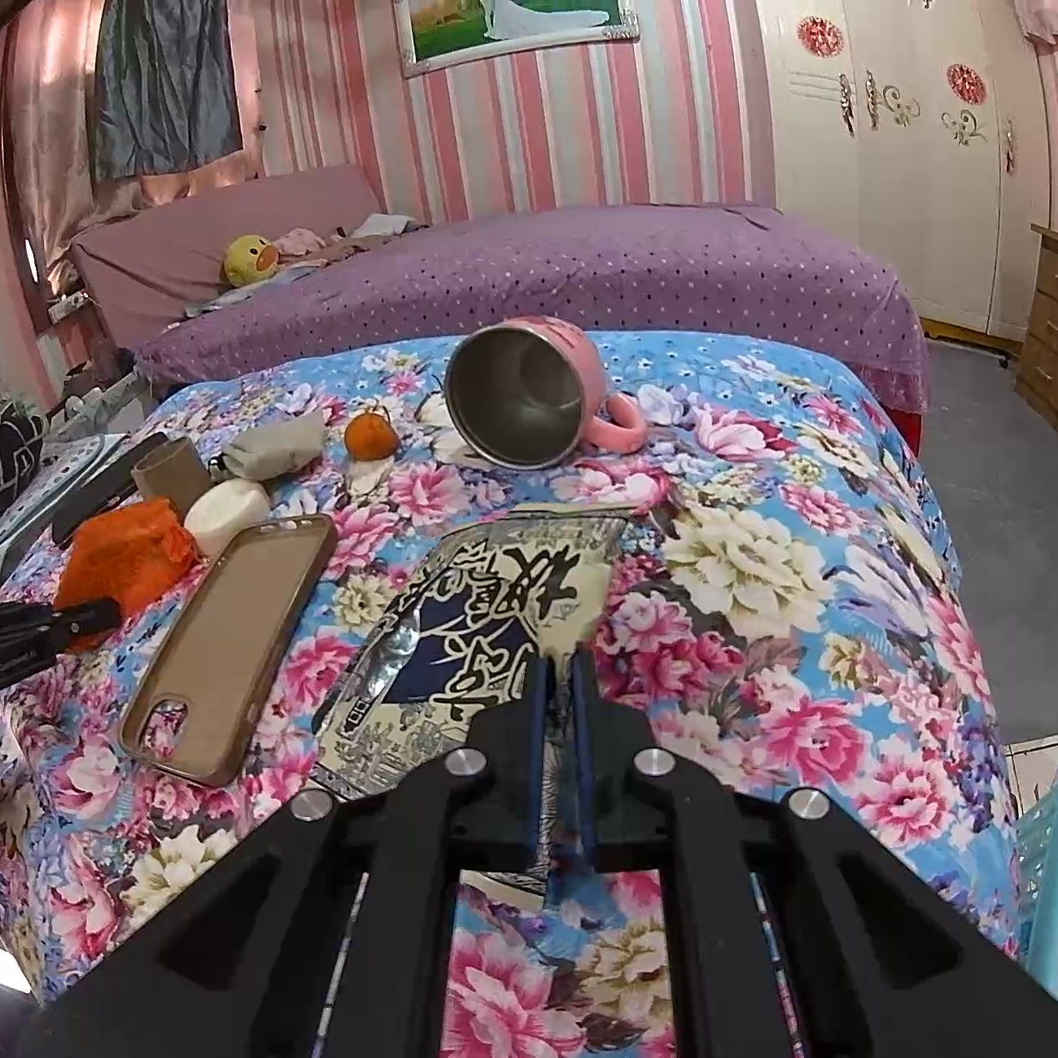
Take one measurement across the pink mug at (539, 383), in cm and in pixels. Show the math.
Actual size ≈ 7.7 cm
Edge pixels: (528, 316), (554, 464)
Size in pixels = √((554 − 528)² + (464 − 316)²) = 150 px
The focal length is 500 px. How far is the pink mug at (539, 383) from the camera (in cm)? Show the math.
Distance = focal length × actual size ÷ size in pixels = 500 × 7.7 ÷ 150 = 25.7 cm
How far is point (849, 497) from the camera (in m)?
0.207
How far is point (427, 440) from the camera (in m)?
0.292
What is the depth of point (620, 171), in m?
2.179
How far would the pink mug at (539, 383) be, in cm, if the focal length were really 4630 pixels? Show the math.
Distance = focal length × actual size ÷ size in pixels = 4630 × 7.7 ÷ 150 = 237.7 cm
